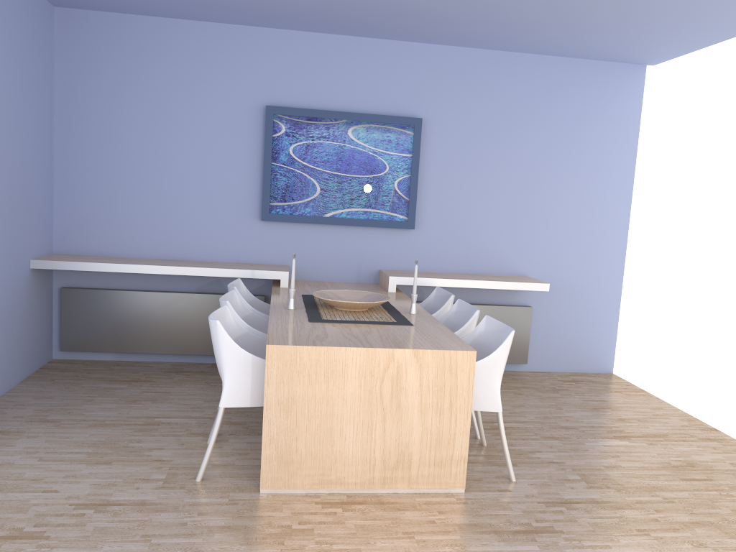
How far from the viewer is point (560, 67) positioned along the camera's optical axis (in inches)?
210

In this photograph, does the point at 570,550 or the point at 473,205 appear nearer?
the point at 570,550

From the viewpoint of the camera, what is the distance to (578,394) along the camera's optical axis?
16.4ft

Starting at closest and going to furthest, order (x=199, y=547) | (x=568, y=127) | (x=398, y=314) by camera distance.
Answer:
1. (x=199, y=547)
2. (x=398, y=314)
3. (x=568, y=127)

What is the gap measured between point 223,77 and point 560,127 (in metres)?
2.81

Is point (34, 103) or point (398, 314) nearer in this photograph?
point (398, 314)

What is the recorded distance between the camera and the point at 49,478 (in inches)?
119

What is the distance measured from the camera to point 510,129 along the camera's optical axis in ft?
17.5

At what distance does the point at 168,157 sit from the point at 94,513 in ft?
9.89

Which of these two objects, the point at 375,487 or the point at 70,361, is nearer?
the point at 375,487

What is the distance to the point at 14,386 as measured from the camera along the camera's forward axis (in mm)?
4342

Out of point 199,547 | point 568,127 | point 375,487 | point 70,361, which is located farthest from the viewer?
point 568,127

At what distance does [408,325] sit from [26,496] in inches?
80.0

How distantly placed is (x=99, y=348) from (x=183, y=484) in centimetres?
238

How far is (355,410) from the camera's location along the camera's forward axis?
9.93ft

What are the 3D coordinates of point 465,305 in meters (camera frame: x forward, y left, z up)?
(4.20, -0.64, -0.20)

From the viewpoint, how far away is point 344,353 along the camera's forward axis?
2984 millimetres

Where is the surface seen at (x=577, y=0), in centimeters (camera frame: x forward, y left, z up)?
(389, -128, 168)

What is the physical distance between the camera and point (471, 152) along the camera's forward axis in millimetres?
5320

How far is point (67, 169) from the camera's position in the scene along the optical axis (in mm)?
4915

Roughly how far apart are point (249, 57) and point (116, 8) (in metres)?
1.00

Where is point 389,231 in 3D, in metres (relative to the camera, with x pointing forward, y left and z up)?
(5.31, -0.18, 0.37)

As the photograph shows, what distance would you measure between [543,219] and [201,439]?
3.38m
